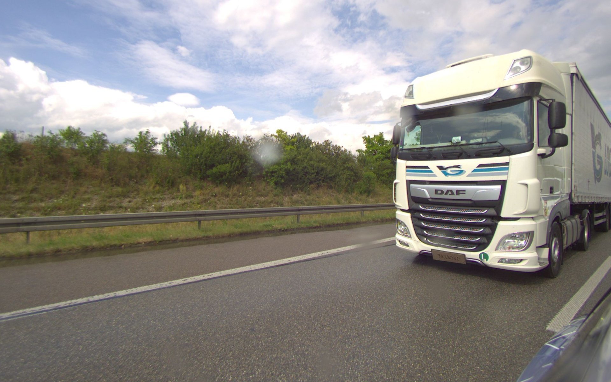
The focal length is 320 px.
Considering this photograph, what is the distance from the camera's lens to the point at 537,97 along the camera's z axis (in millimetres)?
4818

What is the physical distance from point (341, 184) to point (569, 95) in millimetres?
18553

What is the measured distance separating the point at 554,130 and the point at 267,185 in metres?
16.9

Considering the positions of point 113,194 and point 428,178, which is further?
point 113,194

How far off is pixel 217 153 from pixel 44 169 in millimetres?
8015

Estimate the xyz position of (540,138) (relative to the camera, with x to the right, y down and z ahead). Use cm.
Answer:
(364, -72, 481)

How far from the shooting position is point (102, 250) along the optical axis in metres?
7.49

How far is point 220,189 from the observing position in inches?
695

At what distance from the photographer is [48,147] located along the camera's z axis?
13.3m

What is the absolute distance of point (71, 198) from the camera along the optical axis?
12846mm

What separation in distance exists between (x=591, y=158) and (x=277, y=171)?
15.3m

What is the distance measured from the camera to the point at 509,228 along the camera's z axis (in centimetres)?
547

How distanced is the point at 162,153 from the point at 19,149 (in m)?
5.62

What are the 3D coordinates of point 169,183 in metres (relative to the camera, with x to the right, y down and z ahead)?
(-6.82, -0.21, 16.30)

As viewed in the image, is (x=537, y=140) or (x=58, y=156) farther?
(x=58, y=156)

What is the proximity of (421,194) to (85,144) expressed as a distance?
51.3ft

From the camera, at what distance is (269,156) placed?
20275mm

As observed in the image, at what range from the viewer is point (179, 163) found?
1801 cm

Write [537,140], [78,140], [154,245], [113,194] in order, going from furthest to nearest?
[78,140] → [113,194] → [154,245] → [537,140]

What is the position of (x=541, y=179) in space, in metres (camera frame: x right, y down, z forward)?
(3.62, -0.12, 4.76)

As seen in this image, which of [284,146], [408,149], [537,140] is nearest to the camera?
[537,140]

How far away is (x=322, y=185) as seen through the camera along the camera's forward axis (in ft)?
76.9

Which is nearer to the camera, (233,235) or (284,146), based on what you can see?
(233,235)
